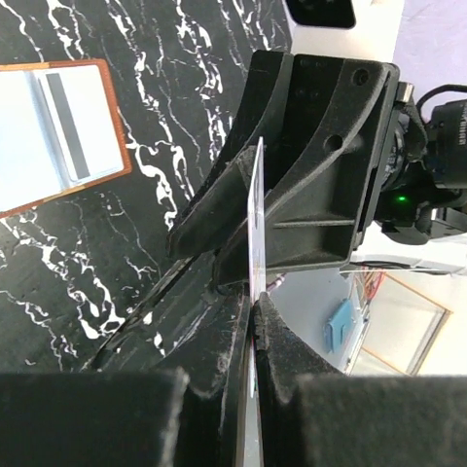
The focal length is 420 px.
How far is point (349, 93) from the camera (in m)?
0.194
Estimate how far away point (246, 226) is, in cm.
18.2
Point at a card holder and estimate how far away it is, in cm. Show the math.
Location: (24, 145)
Opposite edges: (17, 65), (27, 208)
Span in the image = √((27 - 17)² + (208 - 65)²) = 143 px
Actual span ≈ 10.6 cm
Depth = focal length × actual span / span in the image = 420 × 10.6 / 143 = 31.1 cm
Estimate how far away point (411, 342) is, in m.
2.687
